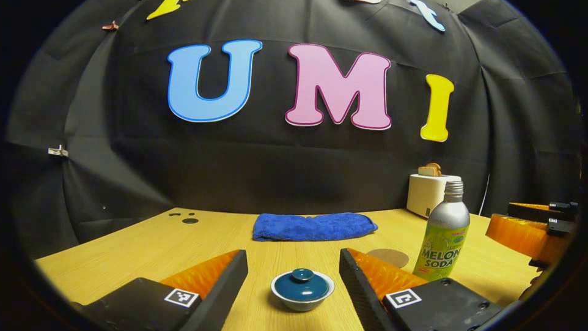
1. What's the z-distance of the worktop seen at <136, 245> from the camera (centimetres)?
31.0 cm
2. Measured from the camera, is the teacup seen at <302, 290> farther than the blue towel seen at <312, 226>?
No
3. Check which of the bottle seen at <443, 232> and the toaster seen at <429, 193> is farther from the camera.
The toaster
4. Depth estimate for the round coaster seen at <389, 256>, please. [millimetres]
340 mm
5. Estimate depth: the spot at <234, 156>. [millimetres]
606 mm
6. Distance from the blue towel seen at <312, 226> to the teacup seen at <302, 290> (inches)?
12.8 in
